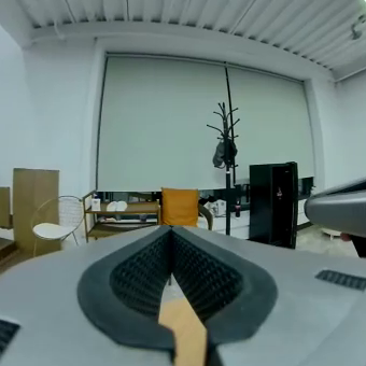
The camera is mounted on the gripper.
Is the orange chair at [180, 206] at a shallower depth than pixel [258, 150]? Yep
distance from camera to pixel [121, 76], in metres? 1.675m
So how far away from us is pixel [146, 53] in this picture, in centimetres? 172.3cm
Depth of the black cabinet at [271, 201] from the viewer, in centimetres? 164.2cm
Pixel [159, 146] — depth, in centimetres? 186.6cm
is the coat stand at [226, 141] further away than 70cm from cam Yep
